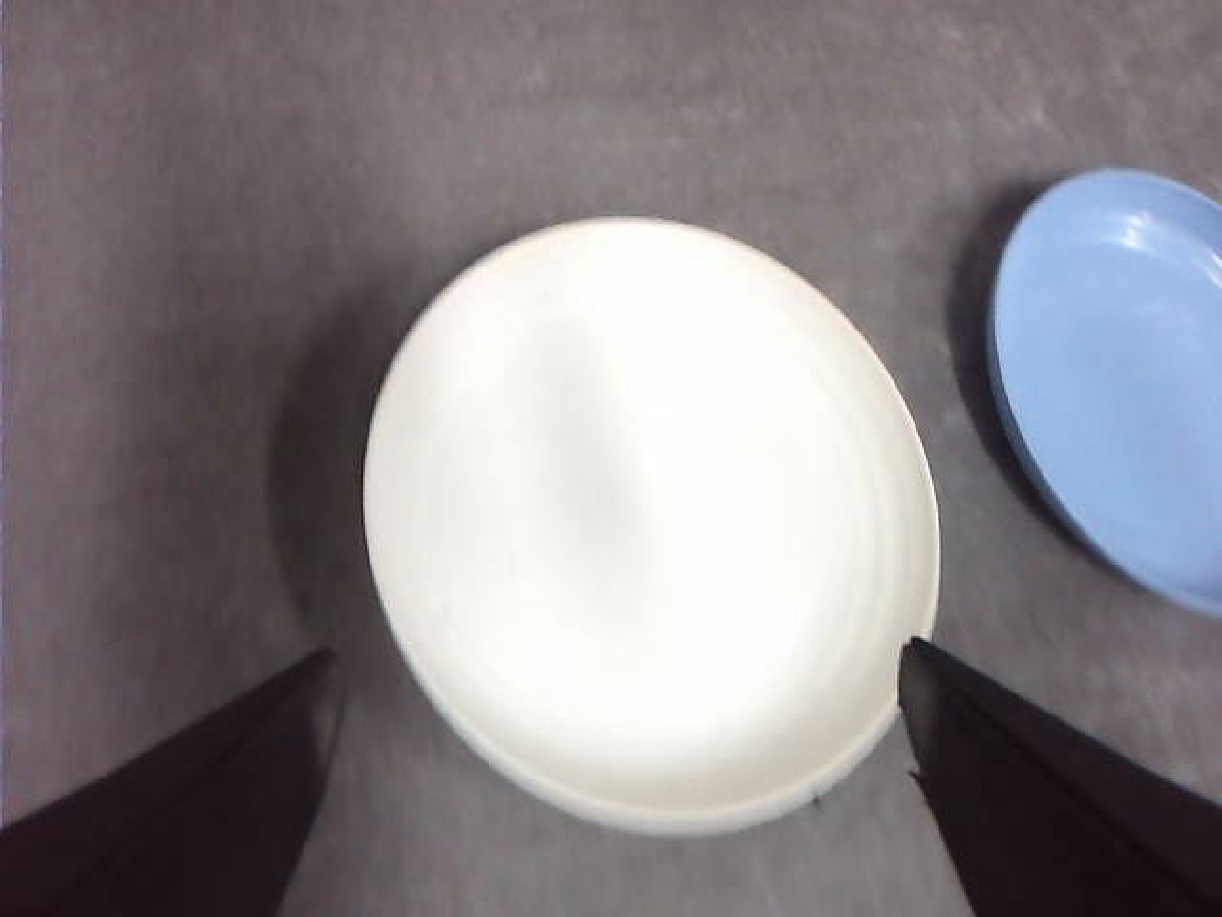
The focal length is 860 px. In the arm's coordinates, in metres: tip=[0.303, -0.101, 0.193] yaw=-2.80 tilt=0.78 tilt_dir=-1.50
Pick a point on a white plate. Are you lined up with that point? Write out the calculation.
White plate: at (650, 518)
Spot straight below the gripper: (504, 746)
Error right in the picture ≈ 0.051 m
Error up in the picture ≈ 0.080 m
Picture right, in the arm's axes = (cos(yaw), sin(yaw)) = (cos(-2.80), sin(-2.80)) = (-0.942, -0.335)
Picture up, in the arm's axes = (-sin(yaw), cos(yaw)) = (0.335, -0.942)
Move = error right × picture right + error up × picture up = 0.051 × (-0.942, -0.335) + 0.080 × (0.335, -0.942) = (-0.021, -0.092) m
New position = tip + move = (0.303, -0.101) + (-0.021, -0.092) = (0.282, -0.193) m
Distance to move = √((-0.021)² + (-0.092)²) = 0.094 m
Lined up (within 0.02 m)? 0.094 ≥ 0.02, so no
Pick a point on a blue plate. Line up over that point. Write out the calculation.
Blue plate: at (1117, 381)
Spot straight below the gripper: (504, 746)
Error right in the picture ≈ 0.272 m
Error up in the picture ≈ 0.161 m
Picture right, in the arm's axes = (cos(yaw), sin(yaw)) = (cos(-2.80), sin(-2.80)) = (-0.942, -0.335)
Picture up, in the arm's axes = (-sin(yaw), cos(yaw)) = (0.335, -0.942)
Move = error right × picture right + error up × picture up = 0.272 × (-0.942, -0.335) + 0.161 × (0.335, -0.942) = (-0.202, -0.243) m
New position = tip + move = (0.303, -0.101) + (-0.202, -0.243) = (0.101, -0.344) m
Distance to move = √((-0.202)² + (-0.243)²) = 0.316 m
Lined up before moving (within 0.02 m)? 0.316 ≥ 0.02, so no
